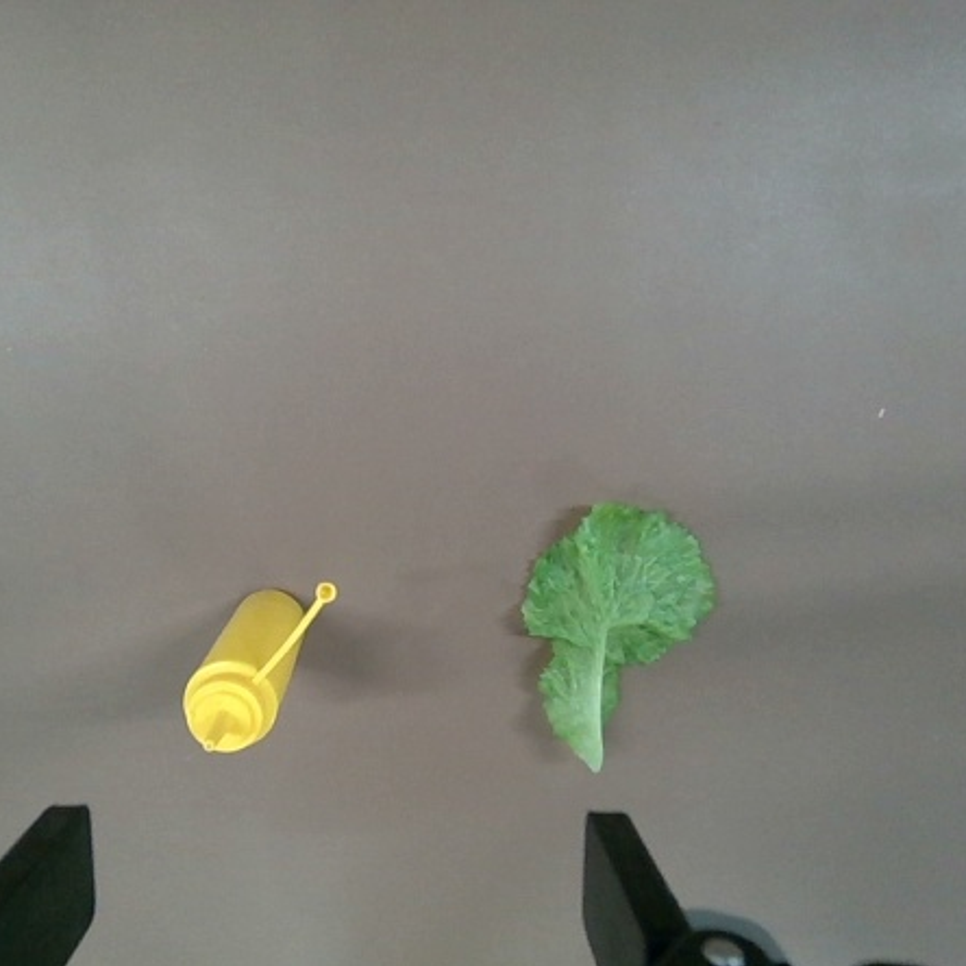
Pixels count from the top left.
### To stack the green lettuce leaf on top of the yellow squeeze bottle at <233, 695>, which way across the picture must the green lettuce leaf be moved, right or left?
[A] left
[B] right
A

### With the photo rotated by two full turns, is the green lettuce leaf to the left or right of the yellow squeeze bottle at <233, 695>?
[A] left
[B] right
B

